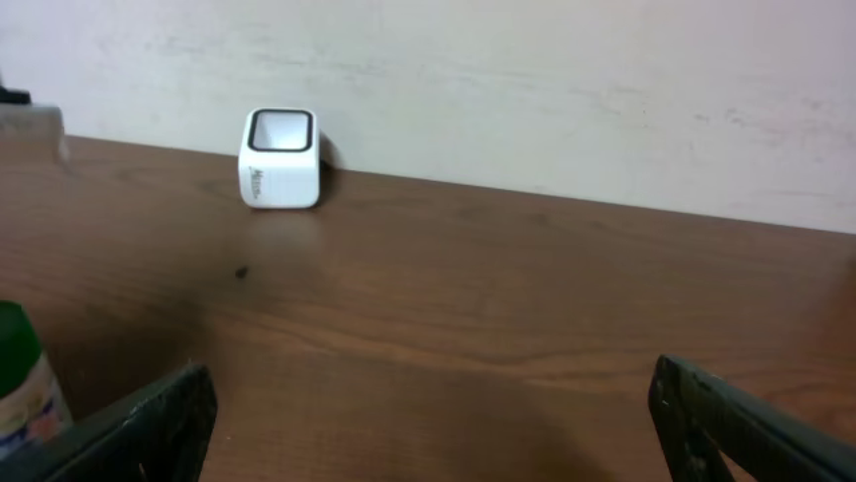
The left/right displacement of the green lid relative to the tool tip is 18 cm to the left.
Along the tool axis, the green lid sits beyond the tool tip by 8 cm.
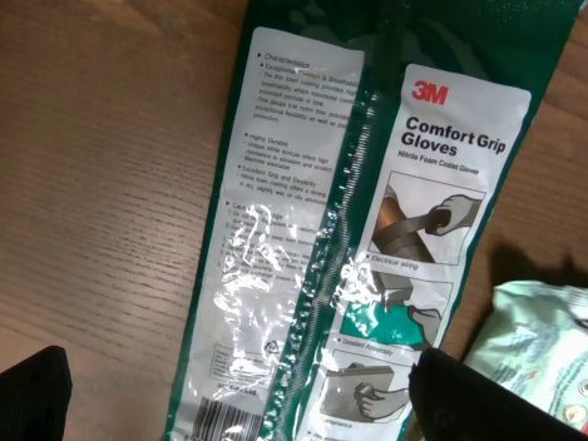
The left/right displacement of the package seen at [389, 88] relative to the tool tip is 7 cm to the right.
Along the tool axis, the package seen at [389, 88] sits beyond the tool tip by 12 cm.
